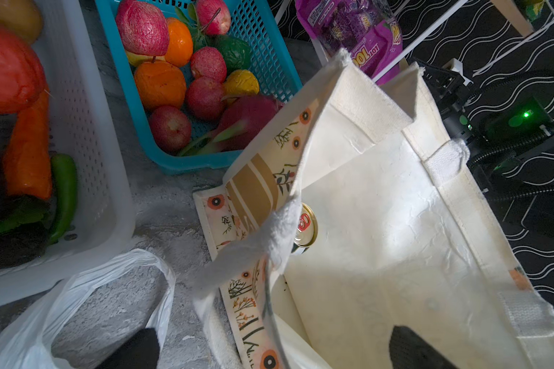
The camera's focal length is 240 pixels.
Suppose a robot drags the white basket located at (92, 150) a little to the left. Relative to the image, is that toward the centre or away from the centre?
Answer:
away from the centre
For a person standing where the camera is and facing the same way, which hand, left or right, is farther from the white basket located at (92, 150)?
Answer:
right
